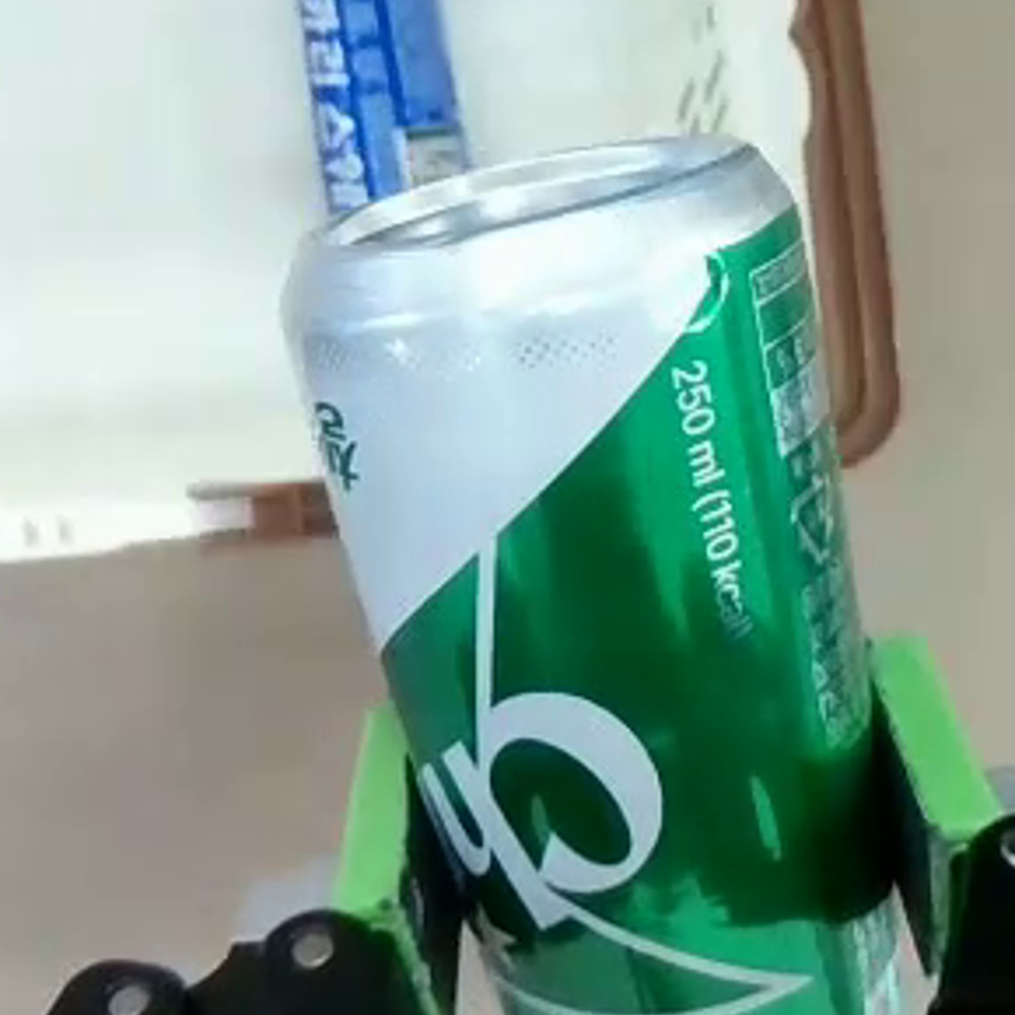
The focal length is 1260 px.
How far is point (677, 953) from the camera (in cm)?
10.7
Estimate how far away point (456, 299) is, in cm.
9.5
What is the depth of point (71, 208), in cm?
44.1
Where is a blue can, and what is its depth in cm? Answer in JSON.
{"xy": [376, 54], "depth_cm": 41.6}
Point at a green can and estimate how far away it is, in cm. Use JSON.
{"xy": [614, 596], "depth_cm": 9.9}
